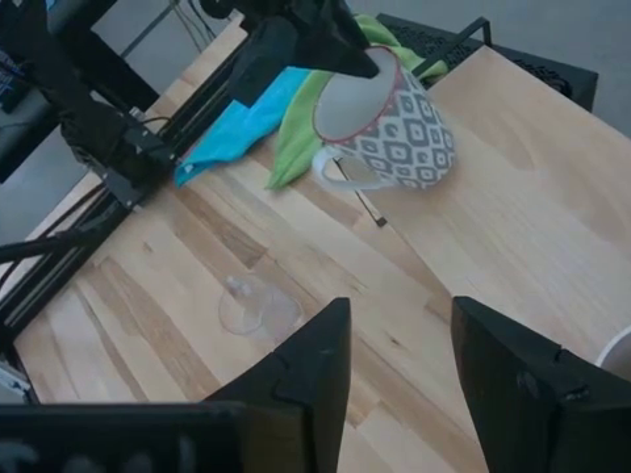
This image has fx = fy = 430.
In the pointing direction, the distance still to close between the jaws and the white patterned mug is 9 inches.
